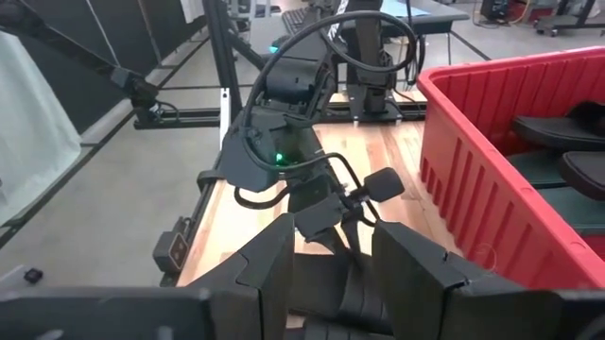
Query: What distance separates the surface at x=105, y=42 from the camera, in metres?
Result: Close to 2.705 m.
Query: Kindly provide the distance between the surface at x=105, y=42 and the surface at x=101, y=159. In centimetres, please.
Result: Somewhere around 119.9 cm.
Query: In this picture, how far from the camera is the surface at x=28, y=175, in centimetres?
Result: Around 195.9 cm.
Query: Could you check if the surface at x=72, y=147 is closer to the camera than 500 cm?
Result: yes
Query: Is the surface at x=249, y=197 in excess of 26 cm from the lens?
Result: yes
